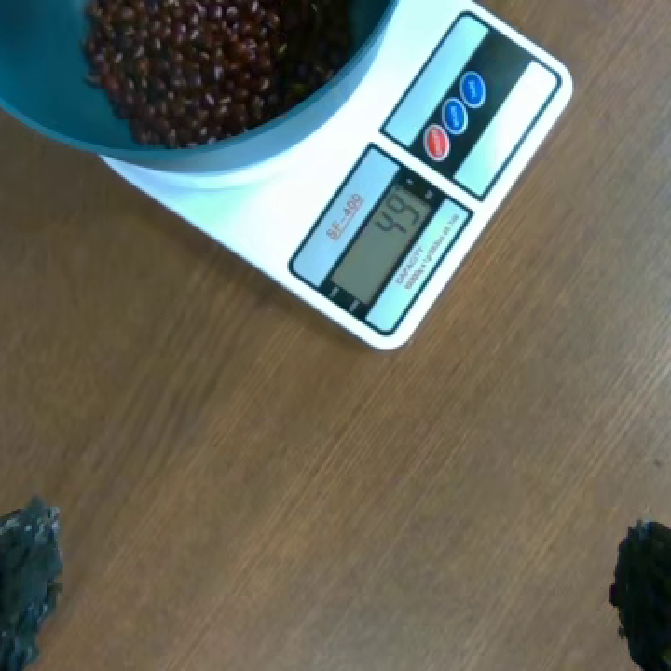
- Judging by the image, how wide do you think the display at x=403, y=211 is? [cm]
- 2.0 centimetres.
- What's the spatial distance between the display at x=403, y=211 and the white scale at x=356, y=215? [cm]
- 2.1 centimetres.
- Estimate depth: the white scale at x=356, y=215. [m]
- 0.269 metres.
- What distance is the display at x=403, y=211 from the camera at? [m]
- 0.269 metres.
